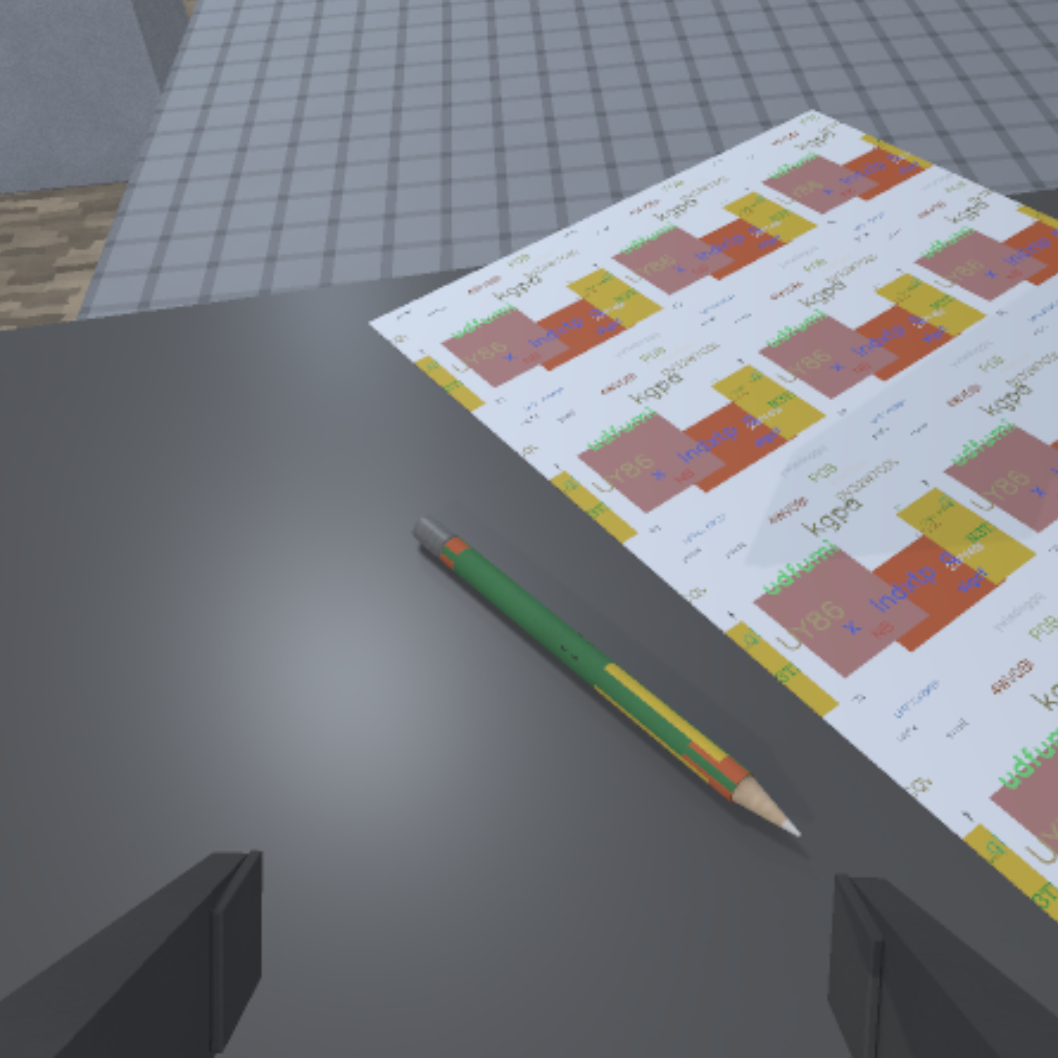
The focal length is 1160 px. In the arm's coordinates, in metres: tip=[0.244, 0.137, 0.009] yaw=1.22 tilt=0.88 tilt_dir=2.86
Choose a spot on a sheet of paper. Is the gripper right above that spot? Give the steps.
Sheet of paper: pixel (945, 509)
Going straight down, the gripper lands: below the picture
Gap right in the picture: about 0.096 m
Gap up in the picture: about 0.156 m
Picture right, in the arm's axes = (cos(yaw), sin(yaw)) = (cos(1.22), sin(1.22)) = (0.344, 0.939)
Picture up, in the arm's axes = (-sin(yaw), cos(yaw)) = (-0.939, 0.344)
Move = gap right * picture right + gap up * picture up = 0.096 * (0.344, 0.939) + 0.156 * (-0.939, 0.344) = (-0.113, 0.144) m
Target = tip + move = (0.244, 0.137) + (-0.113, 0.144) = (0.131, 0.281) m
Length of the move = sqrt((-0.113)^2 + 0.144^2) = 0.183 m
Lined up (within 0.02 m)? 0.183 >= 0.02, so no
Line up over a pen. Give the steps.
Pen: pixel (602, 674)
Going straight down, the gripper lands: below the picture
Gap right in the picture: about 0.005 m
Gap up in the picture: about 0.099 m
Picture right, in the arm's axes = (cos(yaw), sin(yaw)) = (cos(1.22), sin(1.22)) = (0.344, 0.939)
Picture up, in the arm's axes = (-sin(yaw), cos(yaw)) = (-0.939, 0.344)
Move = gap right * picture right + gap up * picture up = 0.005 * (0.344, 0.939) + 0.099 * (-0.939, 0.344) = (-0.091, 0.039) m
Target = tip + move = (0.244, 0.137) + (-0.091, 0.039) = (0.153, 0.176) m
Length of the move = sqrt((-0.091)^2 + 0.039^2) = 0.099 m
Already lined up (within 0.02 m)? 0.099 >= 0.02, so no
